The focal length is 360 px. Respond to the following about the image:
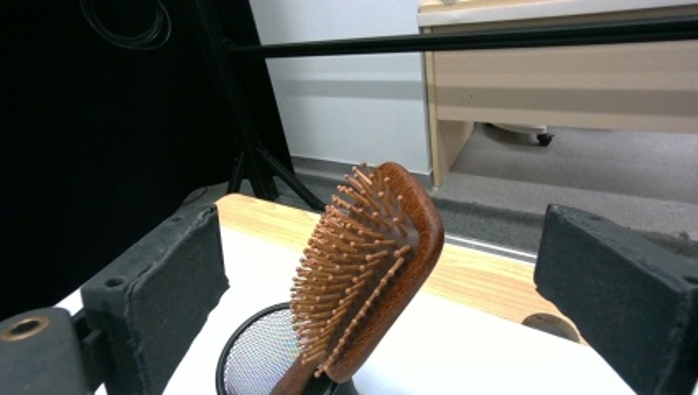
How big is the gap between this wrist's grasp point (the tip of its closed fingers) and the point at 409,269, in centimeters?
6.5

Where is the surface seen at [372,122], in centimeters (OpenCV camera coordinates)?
(10.4, -31.3, 150.8)

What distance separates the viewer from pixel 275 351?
273mm

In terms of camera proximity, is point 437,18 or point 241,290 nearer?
point 241,290

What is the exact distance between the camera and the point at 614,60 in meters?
1.000

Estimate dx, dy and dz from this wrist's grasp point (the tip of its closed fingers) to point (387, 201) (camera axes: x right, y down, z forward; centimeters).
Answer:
(1.2, -0.4, 7.3)

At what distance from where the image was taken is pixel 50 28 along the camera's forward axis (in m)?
1.065

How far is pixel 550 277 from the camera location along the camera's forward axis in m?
0.092

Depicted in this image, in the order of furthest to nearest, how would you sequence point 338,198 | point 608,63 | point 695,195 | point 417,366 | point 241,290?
point 695,195
point 608,63
point 241,290
point 417,366
point 338,198

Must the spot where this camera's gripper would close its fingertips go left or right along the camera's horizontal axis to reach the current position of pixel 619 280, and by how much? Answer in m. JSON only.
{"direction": "right", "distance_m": 0.045}

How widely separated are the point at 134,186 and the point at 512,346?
4.724 ft

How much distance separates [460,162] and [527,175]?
30.2 cm

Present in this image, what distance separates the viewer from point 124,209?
1.355 metres

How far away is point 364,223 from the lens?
188 millimetres

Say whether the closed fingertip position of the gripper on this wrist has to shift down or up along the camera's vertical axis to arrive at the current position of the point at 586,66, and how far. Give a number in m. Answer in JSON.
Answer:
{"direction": "up", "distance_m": 0.390}

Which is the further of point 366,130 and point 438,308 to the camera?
point 366,130

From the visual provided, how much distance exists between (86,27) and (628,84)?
166.4 cm

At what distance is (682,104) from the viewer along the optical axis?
0.986 m

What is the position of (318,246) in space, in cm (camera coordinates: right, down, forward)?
(-1.7, 2.8, 20.7)

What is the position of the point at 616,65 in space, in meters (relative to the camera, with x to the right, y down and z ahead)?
(0.760, -0.374, 1.004)

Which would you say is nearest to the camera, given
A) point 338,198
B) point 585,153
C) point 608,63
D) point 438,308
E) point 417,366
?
point 338,198

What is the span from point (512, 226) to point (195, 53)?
1.395 m

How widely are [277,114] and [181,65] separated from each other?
0.410 m

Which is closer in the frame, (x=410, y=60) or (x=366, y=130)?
(x=410, y=60)

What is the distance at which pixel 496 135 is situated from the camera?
1840mm

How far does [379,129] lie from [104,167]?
1.044 m

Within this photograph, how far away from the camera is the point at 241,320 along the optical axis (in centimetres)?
39.4
